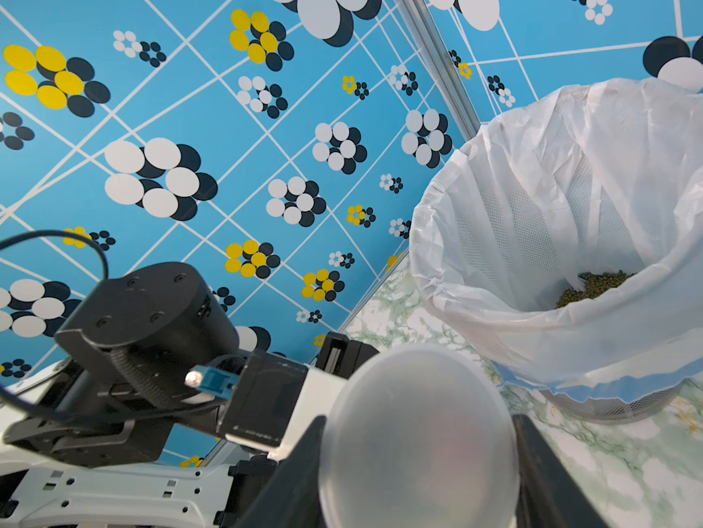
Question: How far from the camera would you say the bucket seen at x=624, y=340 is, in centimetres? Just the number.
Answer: 16.0

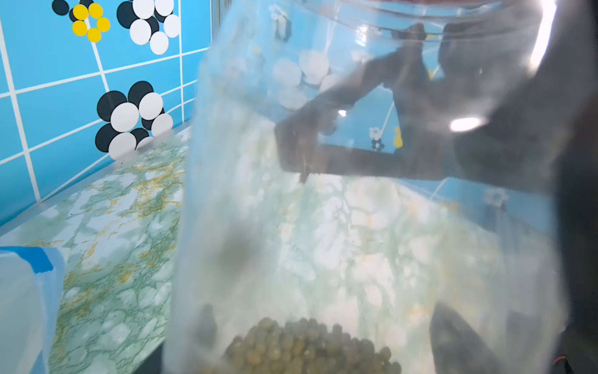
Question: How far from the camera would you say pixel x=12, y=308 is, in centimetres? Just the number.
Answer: 14.8

